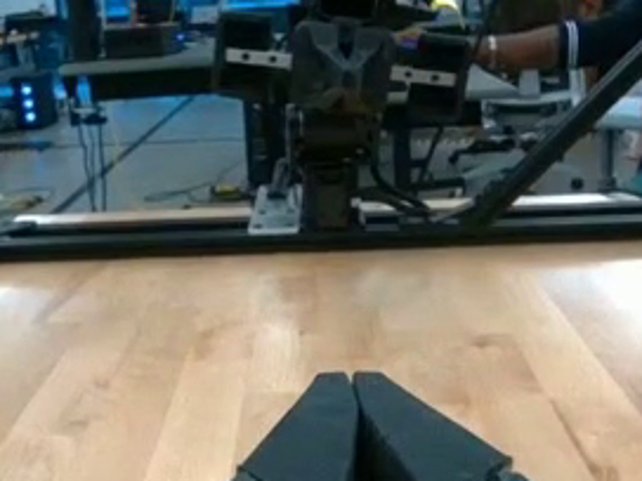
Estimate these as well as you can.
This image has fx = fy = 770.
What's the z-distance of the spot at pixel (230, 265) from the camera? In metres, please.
0.734 metres
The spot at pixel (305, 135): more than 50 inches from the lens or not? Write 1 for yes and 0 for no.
0
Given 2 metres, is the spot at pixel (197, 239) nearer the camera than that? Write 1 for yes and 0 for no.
1
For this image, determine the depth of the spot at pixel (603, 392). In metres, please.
0.478 metres
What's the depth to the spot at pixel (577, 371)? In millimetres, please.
506 millimetres
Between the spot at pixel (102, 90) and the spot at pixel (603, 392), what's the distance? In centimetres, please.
113.5 centimetres
